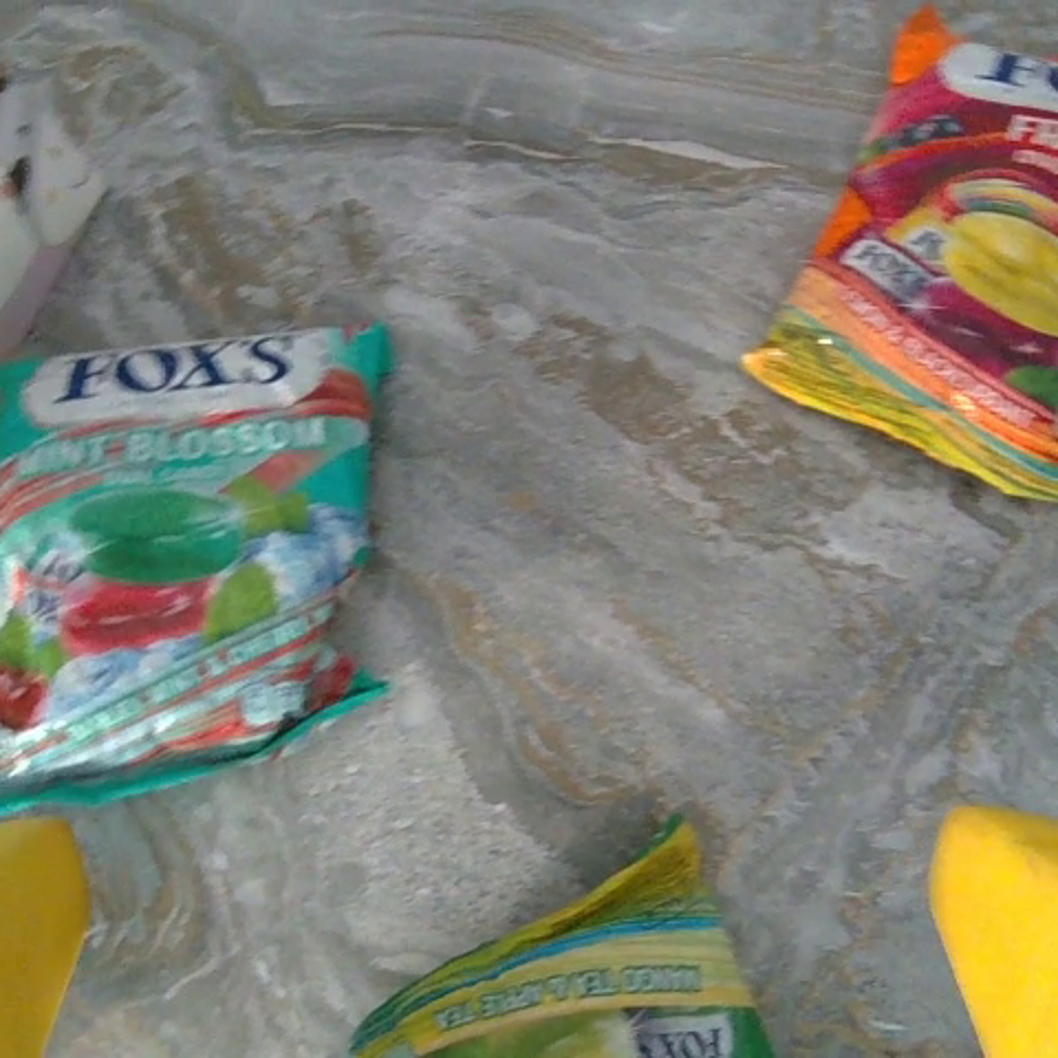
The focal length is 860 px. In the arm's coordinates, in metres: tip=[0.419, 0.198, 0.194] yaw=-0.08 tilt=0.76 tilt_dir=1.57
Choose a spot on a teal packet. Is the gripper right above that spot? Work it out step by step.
Teal packet: pixel (168, 563)
Going straight down, the gripper lands at: (551, 825)
Error right in the picture ≈ -0.107 m
Error up in the picture ≈ 0.075 m
Picture right, in the arm's axes = (cos(yaw), sin(yaw)) = (cos(-0.08), sin(-0.08)) = (0.997, -0.080)
Picture up, in the arm's axes = (-sin(yaw), cos(yaw)) = (0.080, 0.997)
Move = error right * picture right + error up * picture up = -0.107 * (0.997, -0.080) + 0.075 * (0.080, 0.997) = (-0.101, 0.083) m
New position = tip + move = (0.419, 0.198) + (-0.101, 0.083) = (0.318, 0.281) m
Length of the move = sqrt((-0.101)^2 + 0.083^2) = 0.131 m
Lined up (within 0.02 m)? 0.131 >= 0.02, so no
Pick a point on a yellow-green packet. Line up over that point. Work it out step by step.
Yellow-green packet: pixel (565, 1006)
Going straight down, the gripper lands at: (551, 825)
Error right in the picture ≈ 0.002 m
Error up in the picture ≈ -0.042 m
Picture right, in the arm's axes = (cos(yaw), sin(yaw)) = (cos(-0.08), sin(-0.08)) = (0.997, -0.080)
Picture up, in the arm's axes = (-sin(yaw), cos(yaw)) = (0.080, 0.997)
Move = error right * picture right + error up * picture up = 0.002 * (0.997, -0.080) + (-0.042) * (0.080, 0.997) = (-0.001, -0.042) m
New position = tip + move = (0.419, 0.198) + (-0.001, -0.042) = (0.418, 0.156) m
Length of the move = sqrt((-0.001)^2 + (-0.042)^2) = 0.042 m
Already lined up (within 0.02 m)? 0.042 >= 0.02, so no
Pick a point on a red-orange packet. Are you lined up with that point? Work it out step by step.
Red-orange packet: pixel (1006, 287)
Going straight down, the gripper lands at: (551, 825)
Error right in the picture ≈ 0.142 m
Error up in the picture ≈ 0.151 m
Picture right, in the arm's axes = (cos(yaw), sin(yaw)) = (cos(-0.08), sin(-0.08)) = (0.997, -0.080)
Picture up, in the arm's axes = (-sin(yaw), cos(yaw)) = (0.080, 0.997)
Move = error right * picture right + error up * picture up = 0.142 * (0.997, -0.080) + 0.151 * (0.080, 0.997) = (0.154, 0.139) m
New position = tip + move = (0.419, 0.198) + (0.154, 0.139) = (0.573, 0.337) m
Length of the move = sqrt(0.154^2 + 0.139^2) = 0.207 m
Lined up (within 0.02 m)? 0.207 >= 0.02, so no
